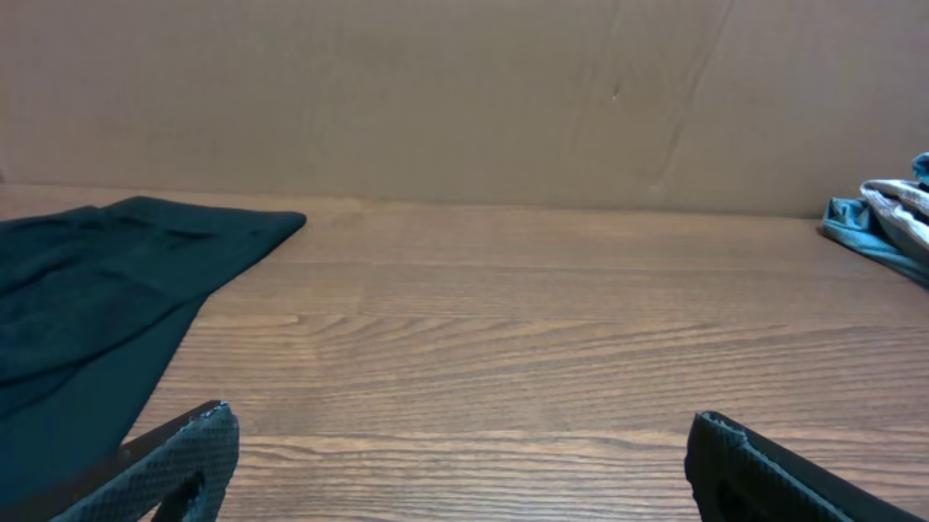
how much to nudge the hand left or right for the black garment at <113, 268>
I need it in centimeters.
left: 30.5 cm

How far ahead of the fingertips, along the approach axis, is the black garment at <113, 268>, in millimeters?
about 288 mm

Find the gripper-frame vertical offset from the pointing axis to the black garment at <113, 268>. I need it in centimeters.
down: 11.1 cm

